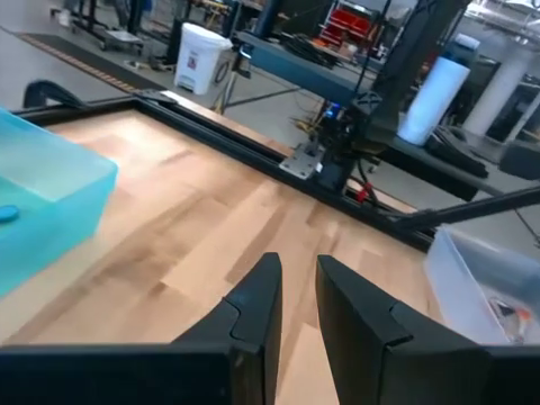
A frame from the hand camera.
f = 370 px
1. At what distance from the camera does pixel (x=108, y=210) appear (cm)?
approximately 37.6 centimetres
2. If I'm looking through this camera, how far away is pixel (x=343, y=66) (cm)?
approximately 110.7 centimetres
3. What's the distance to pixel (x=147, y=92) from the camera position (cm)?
approximately 66.9 centimetres
